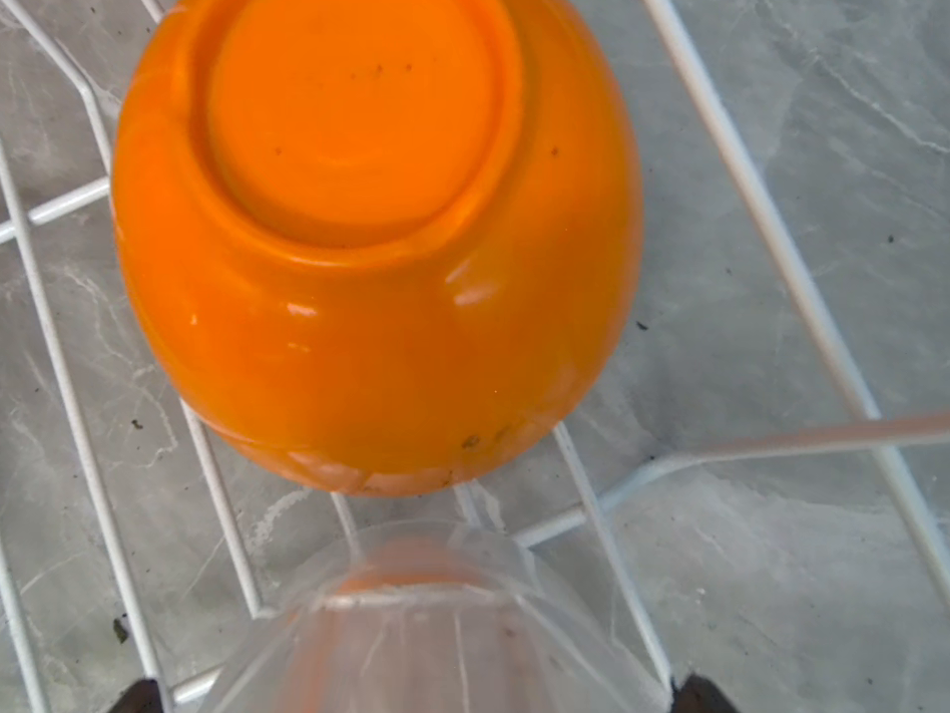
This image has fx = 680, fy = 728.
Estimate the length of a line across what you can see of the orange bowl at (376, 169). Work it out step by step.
Real size: about 9.3 cm
Opposite edges: (115, 223), (638, 184)
Size in the image = sqrt((638 - 115)^2 + (223 - 184)^2) = 524 px
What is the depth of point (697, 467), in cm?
17.1
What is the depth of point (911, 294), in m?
0.174
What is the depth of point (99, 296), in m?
0.185
